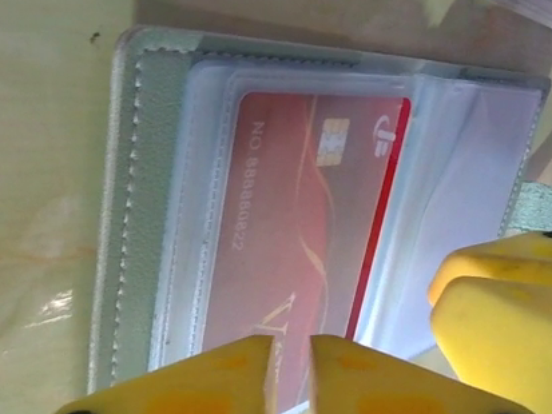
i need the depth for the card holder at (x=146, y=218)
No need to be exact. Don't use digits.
four inches
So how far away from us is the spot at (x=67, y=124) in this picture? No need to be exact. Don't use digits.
three inches
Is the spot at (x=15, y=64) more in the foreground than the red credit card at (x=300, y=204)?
yes
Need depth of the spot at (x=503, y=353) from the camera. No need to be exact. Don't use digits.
four inches
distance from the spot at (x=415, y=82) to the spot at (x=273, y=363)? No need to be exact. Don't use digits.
three inches
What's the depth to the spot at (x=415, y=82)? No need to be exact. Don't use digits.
five inches
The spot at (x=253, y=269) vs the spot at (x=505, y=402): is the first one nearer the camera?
no
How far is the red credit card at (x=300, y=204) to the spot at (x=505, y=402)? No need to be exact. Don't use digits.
two inches
